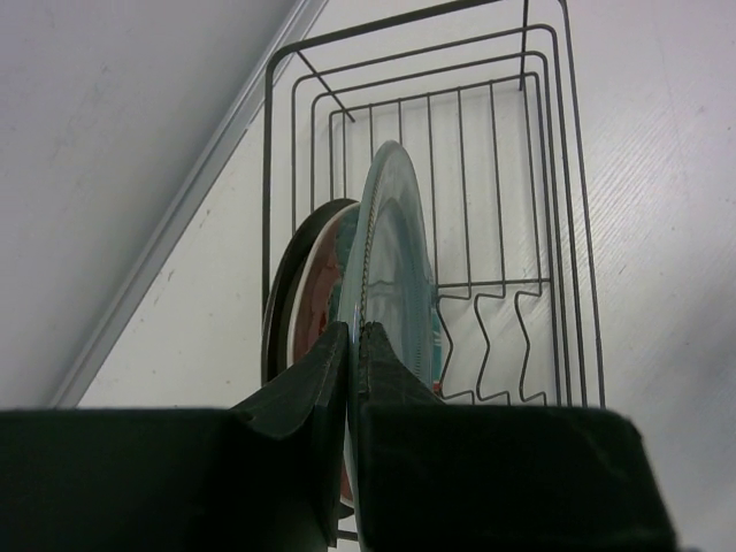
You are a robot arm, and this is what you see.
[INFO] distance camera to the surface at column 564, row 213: 401 mm
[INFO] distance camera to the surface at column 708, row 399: 351 mm
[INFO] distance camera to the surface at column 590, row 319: 386 mm
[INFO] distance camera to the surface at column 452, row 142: 442 mm
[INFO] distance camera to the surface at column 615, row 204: 388 mm
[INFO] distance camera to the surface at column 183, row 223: 554 mm
